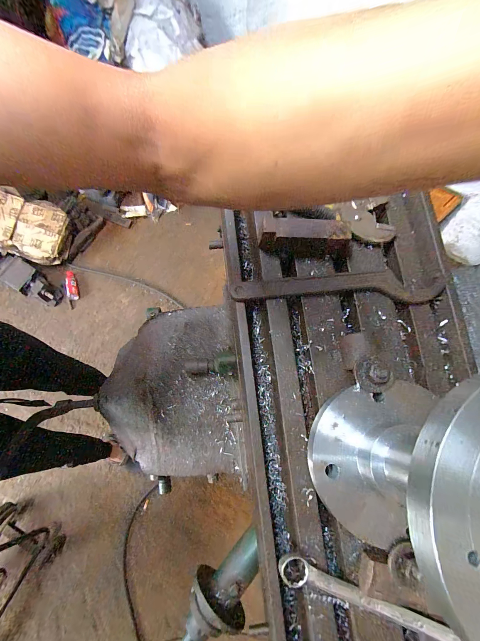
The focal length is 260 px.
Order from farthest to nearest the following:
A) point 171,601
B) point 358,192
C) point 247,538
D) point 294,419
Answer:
point 171,601, point 247,538, point 294,419, point 358,192

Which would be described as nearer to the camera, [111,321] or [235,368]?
[235,368]

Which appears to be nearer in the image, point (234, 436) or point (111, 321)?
point (234, 436)

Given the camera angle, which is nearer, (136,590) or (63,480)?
(136,590)

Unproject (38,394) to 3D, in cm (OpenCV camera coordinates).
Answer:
(-57.4, 21.3, 65.4)

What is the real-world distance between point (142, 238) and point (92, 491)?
126.1 cm

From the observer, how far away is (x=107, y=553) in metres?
0.985

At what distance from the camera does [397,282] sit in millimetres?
336

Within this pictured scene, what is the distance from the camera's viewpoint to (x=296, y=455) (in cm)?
27.0

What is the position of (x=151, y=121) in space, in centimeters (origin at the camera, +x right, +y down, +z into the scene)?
(-5.4, -11.5, 16.5)

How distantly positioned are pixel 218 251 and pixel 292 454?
1.206m

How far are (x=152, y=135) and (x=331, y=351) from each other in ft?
0.858

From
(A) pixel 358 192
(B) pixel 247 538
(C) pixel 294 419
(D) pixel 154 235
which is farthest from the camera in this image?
(D) pixel 154 235

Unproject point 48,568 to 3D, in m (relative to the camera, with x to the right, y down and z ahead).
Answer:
(-0.818, 1.054, 0.886)

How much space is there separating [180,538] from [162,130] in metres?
1.395

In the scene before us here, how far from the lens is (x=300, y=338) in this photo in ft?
1.047

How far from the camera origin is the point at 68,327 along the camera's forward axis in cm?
121.5

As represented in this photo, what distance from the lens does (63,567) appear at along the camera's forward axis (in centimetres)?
91.0

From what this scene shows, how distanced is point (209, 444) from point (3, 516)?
47.62 inches

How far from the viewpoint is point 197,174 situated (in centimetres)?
18.1

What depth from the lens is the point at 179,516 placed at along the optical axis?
3.491ft

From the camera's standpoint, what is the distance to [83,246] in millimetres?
1281

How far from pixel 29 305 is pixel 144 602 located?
1.454 metres
